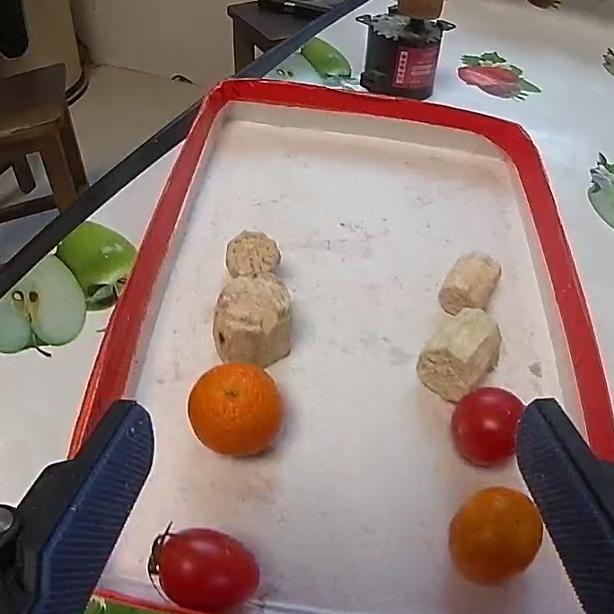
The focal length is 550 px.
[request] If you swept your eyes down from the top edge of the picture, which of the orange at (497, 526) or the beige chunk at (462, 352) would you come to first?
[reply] The beige chunk.
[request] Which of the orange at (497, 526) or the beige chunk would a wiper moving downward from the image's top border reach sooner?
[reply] The beige chunk.
